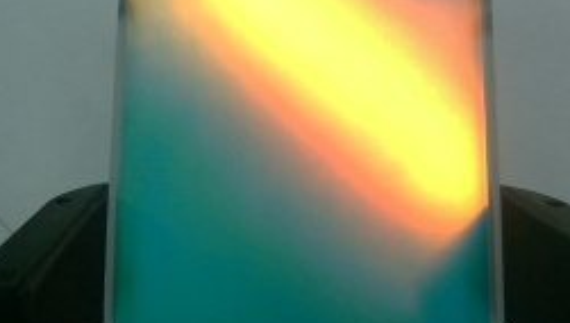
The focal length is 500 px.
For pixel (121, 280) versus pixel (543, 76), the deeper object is pixel (543, 76).
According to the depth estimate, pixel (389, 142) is 8.5 centimeters from the camera.
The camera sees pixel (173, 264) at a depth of 7.9 centimeters.
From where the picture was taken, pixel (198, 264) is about 7.9 centimeters away.
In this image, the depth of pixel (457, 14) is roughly 9.0 centimeters.
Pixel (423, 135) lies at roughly 8.5 centimeters from the camera.
